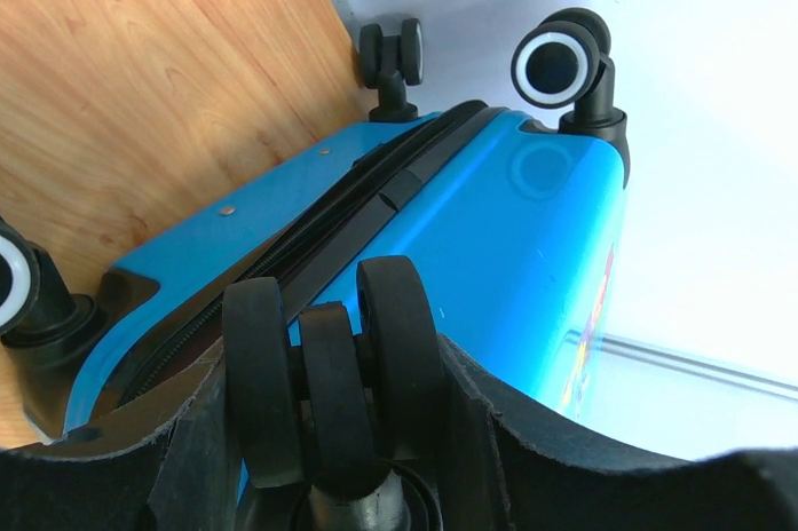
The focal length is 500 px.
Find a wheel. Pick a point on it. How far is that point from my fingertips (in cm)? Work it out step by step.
Where the fingertips would meet: at (342, 337), depth ~ 14.9 cm
Wheel: at (265, 411), depth ~ 10.6 cm
Ahead = object depth - fingertip depth = 10.6 - 14.9 = -4.3 cm
Right of the fingertips ~ -1.6 cm
Down from the fingertips ~ 1.1 cm
Distance = sqrt(ahead**2 + right**2 + down**2) = sqrt((-4.3)**2 + (-1.6)**2 + 1.1**2) = 4.7 cm
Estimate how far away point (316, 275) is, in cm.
23.4
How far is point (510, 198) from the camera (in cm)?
29.8
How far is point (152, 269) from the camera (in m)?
0.258
